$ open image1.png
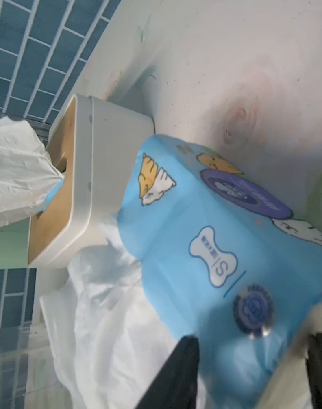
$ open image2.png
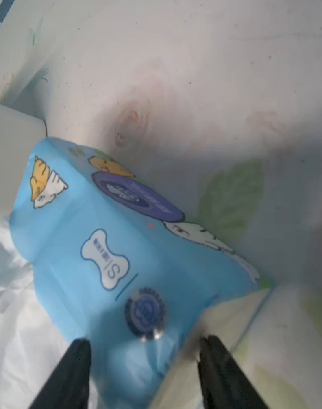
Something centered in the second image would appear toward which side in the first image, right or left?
right

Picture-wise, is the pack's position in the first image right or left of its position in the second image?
right

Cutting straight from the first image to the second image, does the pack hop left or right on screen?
left

